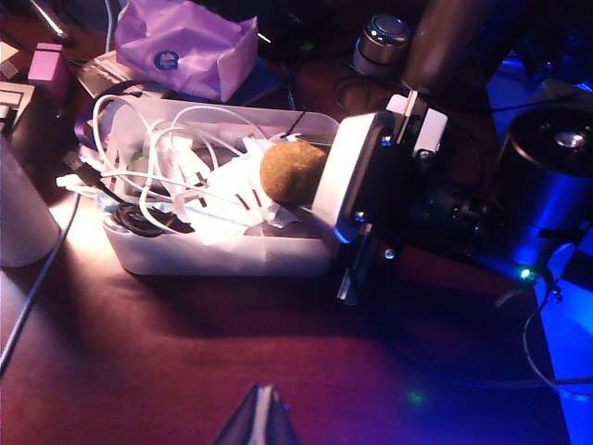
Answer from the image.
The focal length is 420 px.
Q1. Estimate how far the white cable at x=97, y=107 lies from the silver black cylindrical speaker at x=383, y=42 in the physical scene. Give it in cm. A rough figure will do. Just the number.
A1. 36

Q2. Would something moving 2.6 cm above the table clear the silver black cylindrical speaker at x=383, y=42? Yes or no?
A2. no

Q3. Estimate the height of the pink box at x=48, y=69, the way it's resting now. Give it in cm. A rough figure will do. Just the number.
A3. 4

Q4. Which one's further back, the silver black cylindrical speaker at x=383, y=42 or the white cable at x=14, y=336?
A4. silver black cylindrical speaker

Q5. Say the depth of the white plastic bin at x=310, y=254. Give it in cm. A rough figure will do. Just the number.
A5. 39

